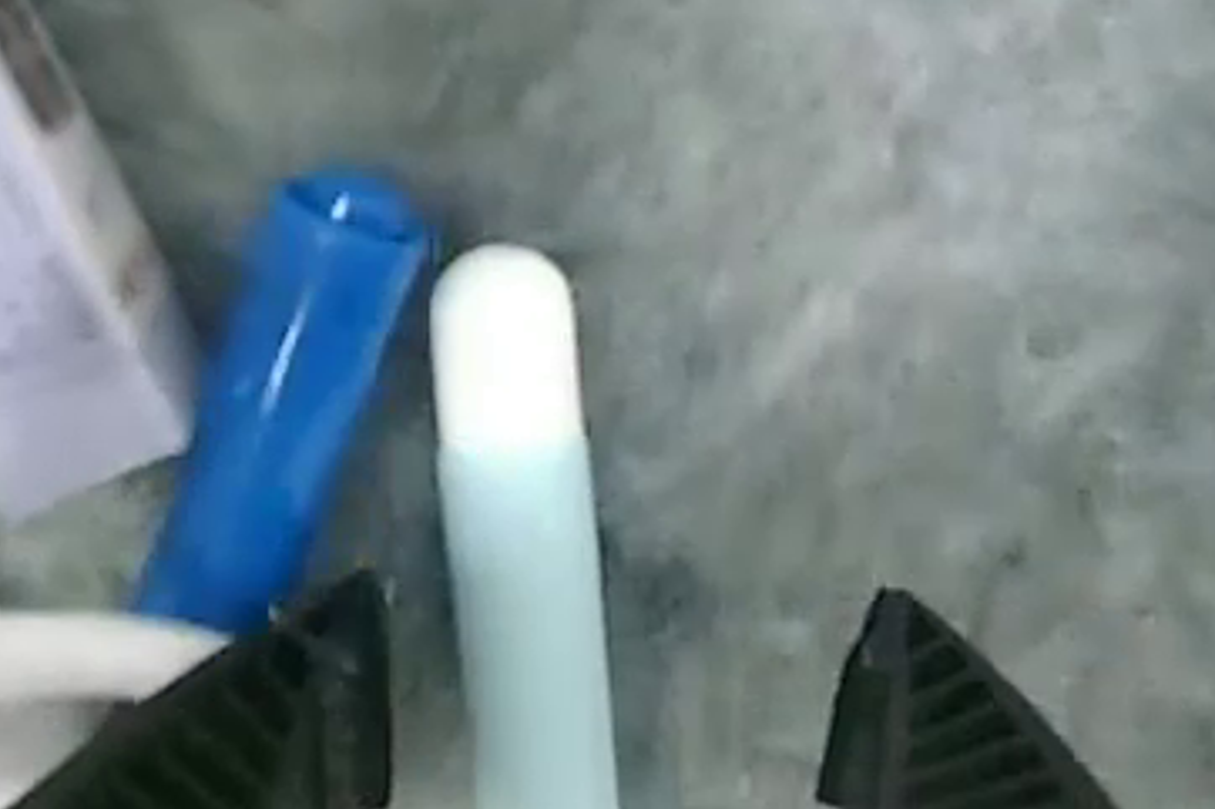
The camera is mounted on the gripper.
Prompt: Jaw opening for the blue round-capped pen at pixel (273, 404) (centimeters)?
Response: About 1.2 cm across.

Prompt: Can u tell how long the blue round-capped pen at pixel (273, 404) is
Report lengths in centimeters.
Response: I'd say 3.7 cm.

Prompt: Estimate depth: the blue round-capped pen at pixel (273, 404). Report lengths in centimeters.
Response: I'd estimate 11.3 cm.

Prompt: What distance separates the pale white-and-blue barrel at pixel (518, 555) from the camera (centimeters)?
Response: 11.9 cm.

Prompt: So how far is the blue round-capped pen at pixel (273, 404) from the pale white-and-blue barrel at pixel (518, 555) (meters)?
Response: About 0.023 m, straight-line.

